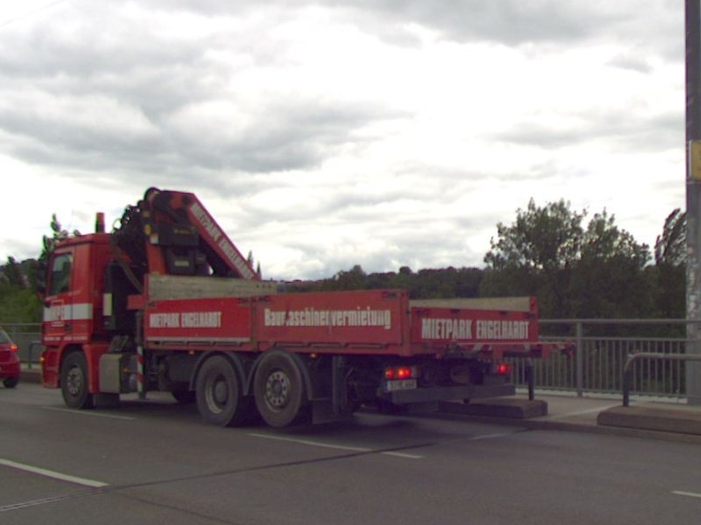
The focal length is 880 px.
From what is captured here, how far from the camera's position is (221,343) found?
12343mm

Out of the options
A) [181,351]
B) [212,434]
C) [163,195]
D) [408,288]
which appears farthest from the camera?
[163,195]

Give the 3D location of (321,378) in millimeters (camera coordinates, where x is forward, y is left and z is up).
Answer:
(11141, 348, -1426)

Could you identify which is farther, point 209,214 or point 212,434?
point 209,214

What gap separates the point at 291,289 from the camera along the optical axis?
442 inches

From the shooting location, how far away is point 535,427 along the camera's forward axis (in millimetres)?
11668

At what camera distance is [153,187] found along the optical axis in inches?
578

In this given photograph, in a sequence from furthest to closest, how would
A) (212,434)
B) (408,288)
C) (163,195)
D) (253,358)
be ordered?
(163,195) > (253,358) > (212,434) > (408,288)

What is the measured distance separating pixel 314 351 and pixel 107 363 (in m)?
5.20

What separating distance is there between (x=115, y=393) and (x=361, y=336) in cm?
652

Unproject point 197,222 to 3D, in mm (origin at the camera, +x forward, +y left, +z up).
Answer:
(15124, 2522, 646)

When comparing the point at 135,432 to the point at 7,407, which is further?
the point at 7,407

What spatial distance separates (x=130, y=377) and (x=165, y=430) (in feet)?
9.31

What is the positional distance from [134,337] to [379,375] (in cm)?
476

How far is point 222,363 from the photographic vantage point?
40.6 feet

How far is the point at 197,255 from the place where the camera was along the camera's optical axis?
48.9 ft

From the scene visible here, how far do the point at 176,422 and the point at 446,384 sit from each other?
3.96 m

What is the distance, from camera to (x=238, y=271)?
15.6 metres

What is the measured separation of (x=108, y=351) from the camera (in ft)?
49.5

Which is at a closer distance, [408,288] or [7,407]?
[408,288]

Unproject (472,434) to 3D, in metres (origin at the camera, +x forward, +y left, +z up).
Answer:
(10.82, -1.52, -2.09)

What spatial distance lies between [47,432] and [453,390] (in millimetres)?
5133

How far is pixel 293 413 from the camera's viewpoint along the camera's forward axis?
36.7ft
